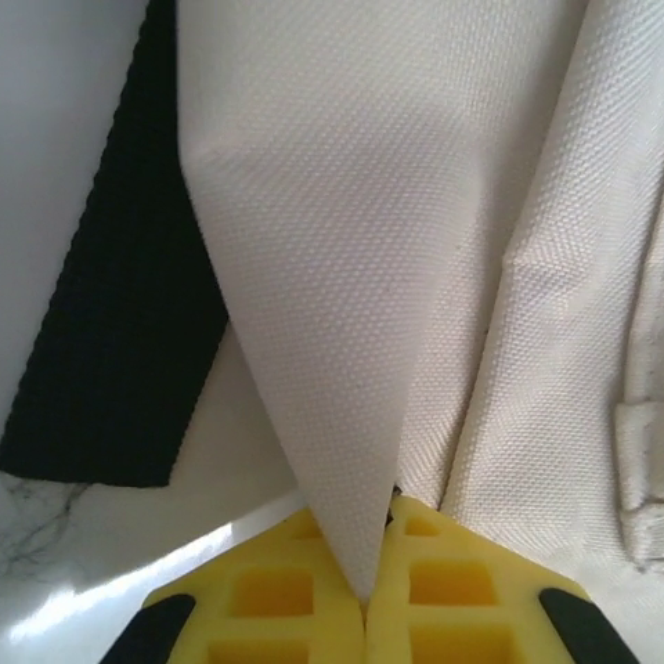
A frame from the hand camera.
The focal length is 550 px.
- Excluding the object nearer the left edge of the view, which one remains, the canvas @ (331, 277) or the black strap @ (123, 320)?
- the canvas
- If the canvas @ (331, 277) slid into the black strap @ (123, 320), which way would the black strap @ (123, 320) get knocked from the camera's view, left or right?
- left
